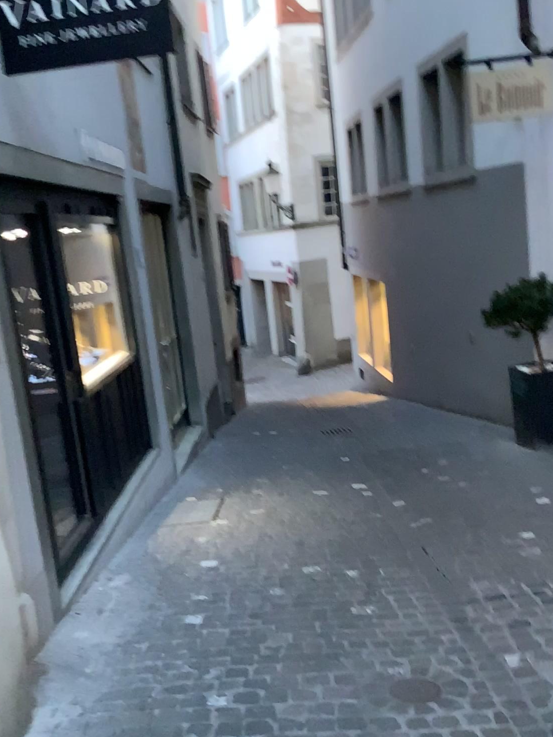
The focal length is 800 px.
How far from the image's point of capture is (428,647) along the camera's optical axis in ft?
10.4

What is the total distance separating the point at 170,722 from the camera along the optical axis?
8.70ft

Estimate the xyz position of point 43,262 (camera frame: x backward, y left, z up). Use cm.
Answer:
(-438, 129, 58)

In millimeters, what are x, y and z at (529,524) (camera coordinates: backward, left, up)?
(-4728, -1489, -919)

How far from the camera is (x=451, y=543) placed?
4517 mm

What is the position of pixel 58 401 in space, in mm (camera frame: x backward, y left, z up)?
(-4451, 1229, -184)

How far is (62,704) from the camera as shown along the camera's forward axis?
2854mm

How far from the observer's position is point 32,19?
11.0ft

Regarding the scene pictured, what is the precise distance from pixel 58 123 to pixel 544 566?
12.0 feet

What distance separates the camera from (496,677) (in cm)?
287

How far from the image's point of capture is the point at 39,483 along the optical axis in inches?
150

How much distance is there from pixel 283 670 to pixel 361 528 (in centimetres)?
201

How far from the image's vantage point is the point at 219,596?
393 centimetres

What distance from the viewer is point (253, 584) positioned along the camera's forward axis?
4060 millimetres
